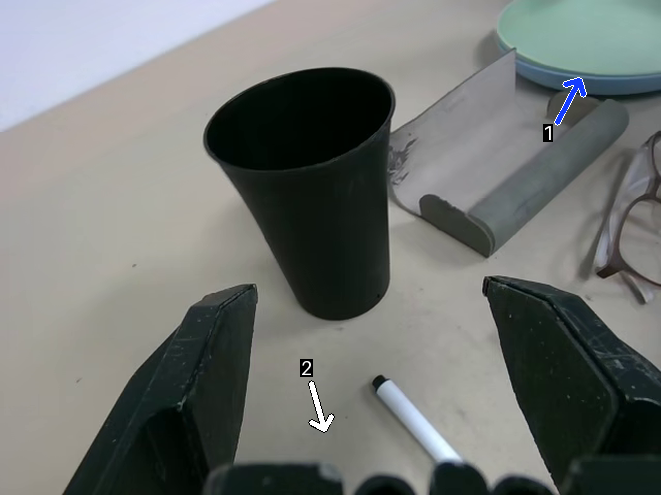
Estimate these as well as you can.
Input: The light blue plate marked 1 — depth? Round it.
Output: 28 cm
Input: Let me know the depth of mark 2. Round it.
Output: 17 cm
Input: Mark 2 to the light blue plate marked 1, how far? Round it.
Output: 29 cm
